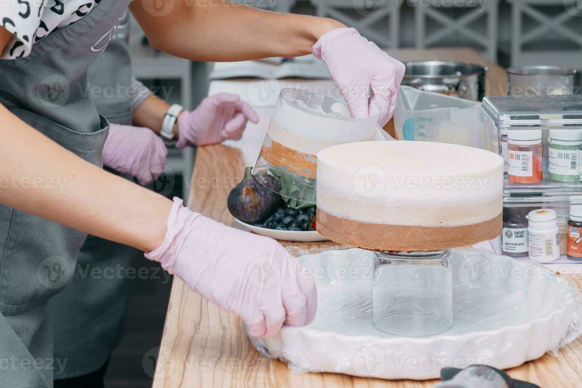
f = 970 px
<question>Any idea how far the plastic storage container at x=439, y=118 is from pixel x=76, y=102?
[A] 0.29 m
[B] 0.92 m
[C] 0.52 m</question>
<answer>C</answer>
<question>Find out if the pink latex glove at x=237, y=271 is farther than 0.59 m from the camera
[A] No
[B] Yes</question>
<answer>B</answer>
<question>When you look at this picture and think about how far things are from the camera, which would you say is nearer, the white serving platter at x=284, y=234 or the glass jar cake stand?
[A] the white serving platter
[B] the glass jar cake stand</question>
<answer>B</answer>
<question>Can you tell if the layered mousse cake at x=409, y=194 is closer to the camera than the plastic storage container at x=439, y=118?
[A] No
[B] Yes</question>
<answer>B</answer>
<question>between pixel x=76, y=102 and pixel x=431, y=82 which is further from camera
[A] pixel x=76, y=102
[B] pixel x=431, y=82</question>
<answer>B</answer>
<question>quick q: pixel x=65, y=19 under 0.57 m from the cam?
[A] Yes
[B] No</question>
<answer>B</answer>
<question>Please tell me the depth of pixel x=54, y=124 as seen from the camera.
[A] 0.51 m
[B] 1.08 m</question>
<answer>B</answer>
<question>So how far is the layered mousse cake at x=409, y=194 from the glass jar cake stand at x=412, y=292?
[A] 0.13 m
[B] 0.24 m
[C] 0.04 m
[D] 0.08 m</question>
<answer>A</answer>
